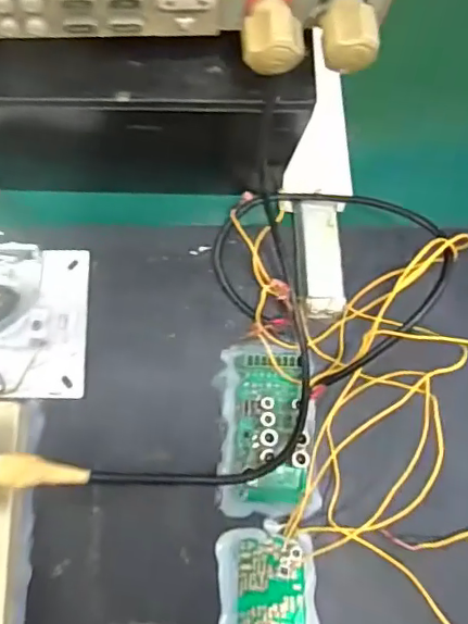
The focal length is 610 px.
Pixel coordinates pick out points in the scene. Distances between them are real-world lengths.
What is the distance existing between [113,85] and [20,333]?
0.140m

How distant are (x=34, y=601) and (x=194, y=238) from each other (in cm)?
22.0

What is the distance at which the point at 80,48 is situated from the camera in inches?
10.52

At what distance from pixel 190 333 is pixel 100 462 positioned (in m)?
0.088

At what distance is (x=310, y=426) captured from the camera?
1.141 feet

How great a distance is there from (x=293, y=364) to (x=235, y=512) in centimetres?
8.6

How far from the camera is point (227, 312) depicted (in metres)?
0.361

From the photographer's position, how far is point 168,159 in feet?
1.279

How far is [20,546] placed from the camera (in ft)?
1.035

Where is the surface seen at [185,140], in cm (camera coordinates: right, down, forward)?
(-3.5, -11.1, 38.6)

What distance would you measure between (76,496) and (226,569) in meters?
0.088

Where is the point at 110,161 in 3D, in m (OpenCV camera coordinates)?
(-0.083, -0.098, 0.383)

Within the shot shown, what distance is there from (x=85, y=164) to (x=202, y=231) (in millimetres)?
89

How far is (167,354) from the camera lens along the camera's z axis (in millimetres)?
350

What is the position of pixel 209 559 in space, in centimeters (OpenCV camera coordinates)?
(-1.7, 13.0, 33.1)

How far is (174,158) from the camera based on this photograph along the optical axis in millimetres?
390

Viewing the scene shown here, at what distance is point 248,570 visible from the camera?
32.9cm

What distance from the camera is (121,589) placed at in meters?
0.321
